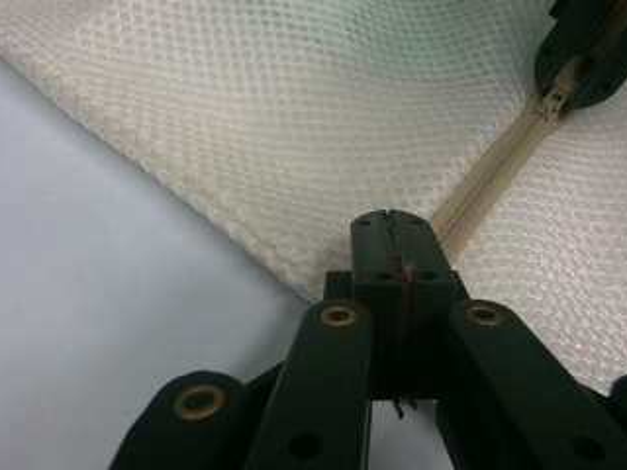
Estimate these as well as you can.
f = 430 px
Estimate the distance between the camera and the slider at [551, 98]. Answer: 14.0 cm
In this picture, how far from the camera is point [151, 277]? Answer: 11.5 cm
Find the distance between the beige zipper at [481, 185] and point [155, 281]. Answer: 9.9 cm
What is the distance between the camera and point [253, 38]? Answer: 14.9 cm
Between point [578, 322] and point [287, 106], which is nearer the lens? Answer: point [578, 322]
What's the range from the camera to the beige zipper at [481, 185]? Answer: 13.1 cm
Let me know the depth of point [155, 281]. Answer: 11.4 cm
